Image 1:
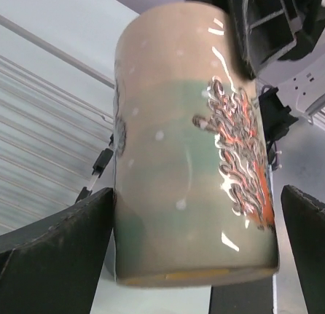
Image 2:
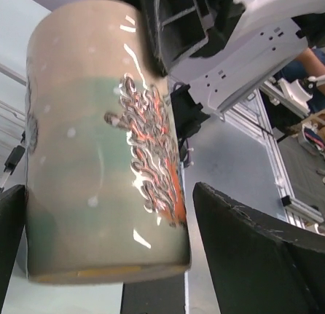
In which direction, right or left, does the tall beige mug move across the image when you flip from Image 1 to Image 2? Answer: left
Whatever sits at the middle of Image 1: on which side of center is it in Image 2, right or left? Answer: left
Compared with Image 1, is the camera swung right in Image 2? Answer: yes
